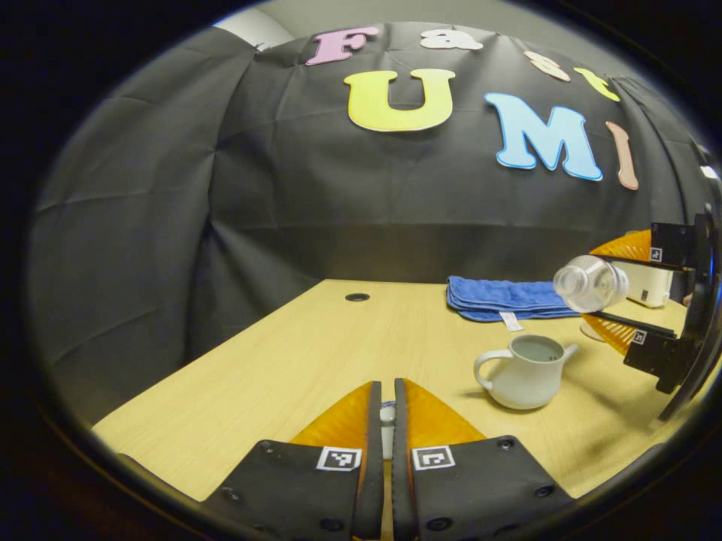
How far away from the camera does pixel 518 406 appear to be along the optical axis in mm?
158

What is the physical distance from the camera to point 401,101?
544 mm

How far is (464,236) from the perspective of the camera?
1.994 feet

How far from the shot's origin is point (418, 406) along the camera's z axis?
0.301 ft

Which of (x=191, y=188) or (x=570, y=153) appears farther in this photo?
(x=191, y=188)

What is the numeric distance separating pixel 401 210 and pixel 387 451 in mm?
631

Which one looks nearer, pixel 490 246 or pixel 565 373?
pixel 565 373

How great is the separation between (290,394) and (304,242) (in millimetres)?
559

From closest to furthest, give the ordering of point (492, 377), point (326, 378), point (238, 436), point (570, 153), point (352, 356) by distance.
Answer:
point (238, 436)
point (492, 377)
point (326, 378)
point (352, 356)
point (570, 153)

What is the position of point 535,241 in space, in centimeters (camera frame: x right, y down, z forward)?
(49.6, -10.1, 55.7)

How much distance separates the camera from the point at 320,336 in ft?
1.232

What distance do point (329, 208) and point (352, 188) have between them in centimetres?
9.0

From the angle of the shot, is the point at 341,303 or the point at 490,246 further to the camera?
the point at 490,246

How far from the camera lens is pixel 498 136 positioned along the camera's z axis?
0.511m

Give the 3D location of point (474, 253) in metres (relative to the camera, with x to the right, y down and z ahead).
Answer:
(0.315, -0.056, 0.615)

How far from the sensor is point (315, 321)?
0.443 metres

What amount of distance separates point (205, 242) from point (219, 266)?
0.378ft

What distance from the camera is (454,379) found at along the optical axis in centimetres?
24.3

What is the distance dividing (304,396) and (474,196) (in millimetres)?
638

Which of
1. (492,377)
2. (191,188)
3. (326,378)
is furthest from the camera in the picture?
(191,188)

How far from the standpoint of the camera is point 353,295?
0.608 m

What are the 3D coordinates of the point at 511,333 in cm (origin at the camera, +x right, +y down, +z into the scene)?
(25.6, 12.3, 34.3)

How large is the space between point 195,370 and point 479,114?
92.6 centimetres
